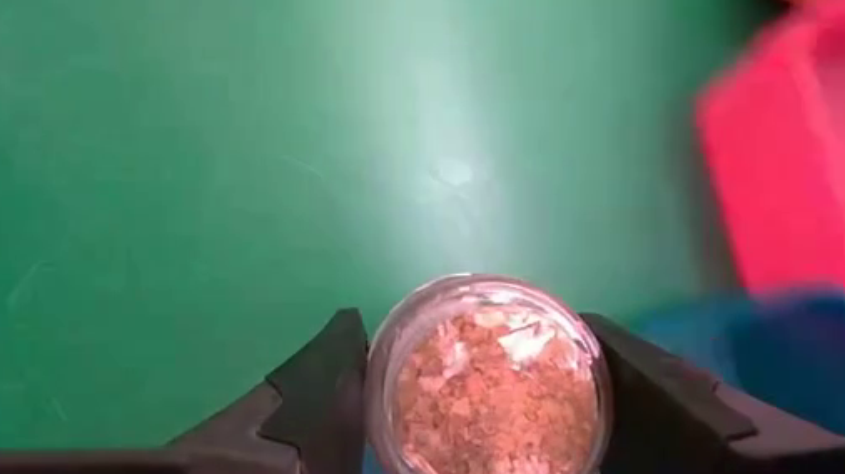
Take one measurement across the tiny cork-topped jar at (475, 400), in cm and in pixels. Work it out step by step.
Physical size ≈ 3.8 cm
Edges: (366, 400), (610, 400)
Size in the image = 610 − 366 = 244 px
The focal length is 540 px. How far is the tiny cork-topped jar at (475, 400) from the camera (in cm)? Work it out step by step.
Distance from the camera = focal length × physical size / size in the image = 540 × 3.8 / 244 = 8.4 cm
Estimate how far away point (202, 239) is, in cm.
21.9
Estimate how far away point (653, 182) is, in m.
0.243
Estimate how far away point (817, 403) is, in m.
0.207
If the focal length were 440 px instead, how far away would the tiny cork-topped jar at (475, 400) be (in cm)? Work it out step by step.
Distance from the camera = focal length × physical size / size in the image = 440 × 3.8 / 244 = 6.9 cm
